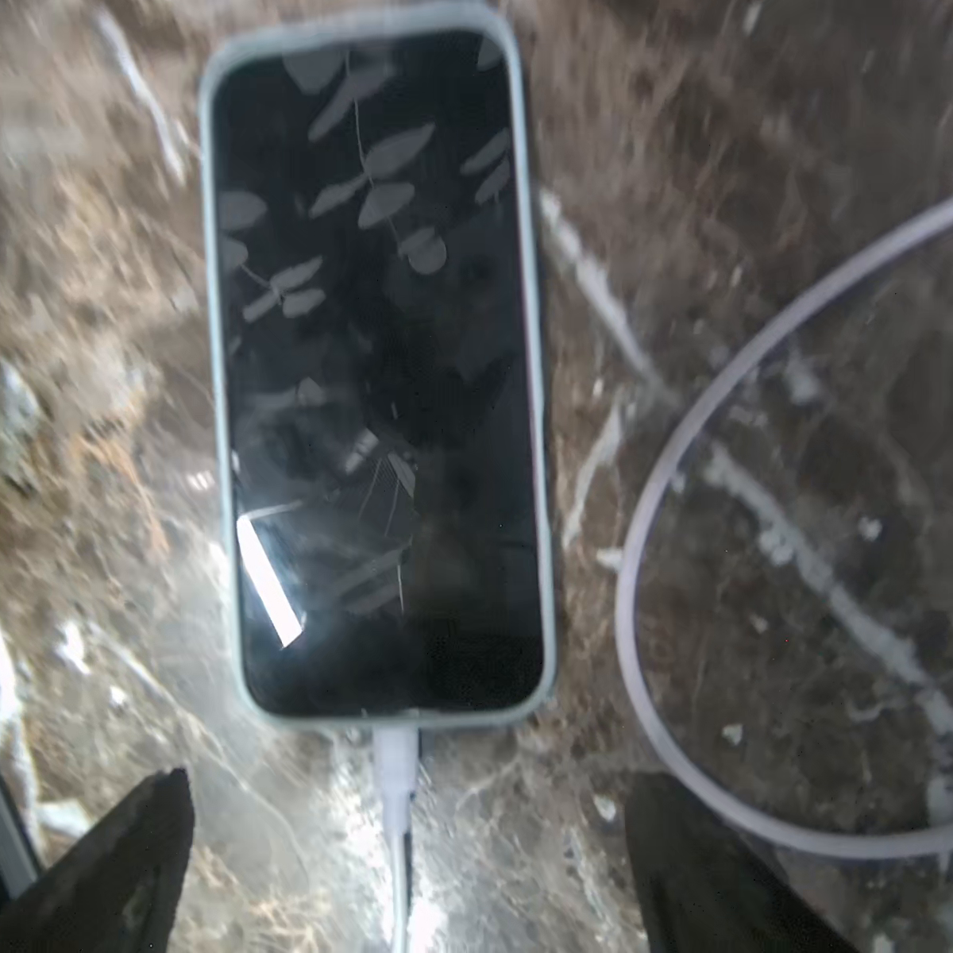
Only counting the approach direction, the white phone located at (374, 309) is forward of the fingertip plane by 67 mm.
The TCP must translate sideways to align with the white phone, by 7 mm to the left.
